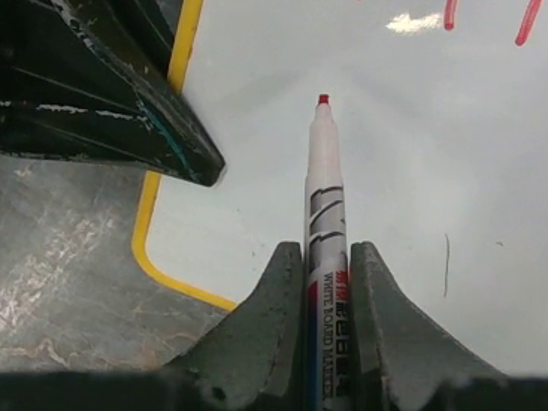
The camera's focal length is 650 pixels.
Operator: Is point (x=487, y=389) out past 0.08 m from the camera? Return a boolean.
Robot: False
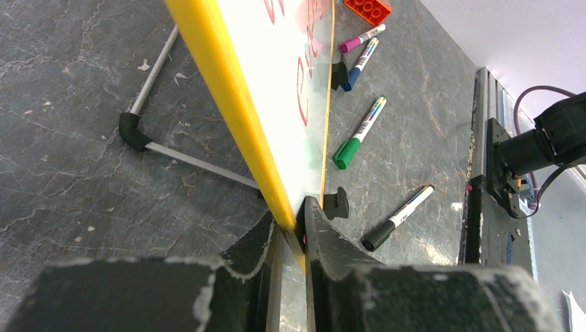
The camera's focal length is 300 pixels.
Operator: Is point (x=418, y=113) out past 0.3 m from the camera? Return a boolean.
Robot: True
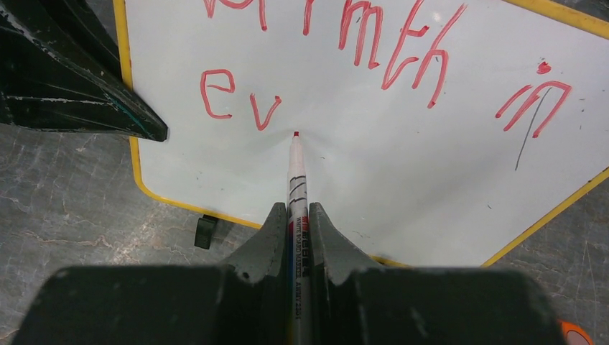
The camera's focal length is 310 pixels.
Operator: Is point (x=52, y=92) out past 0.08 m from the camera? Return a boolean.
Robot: True
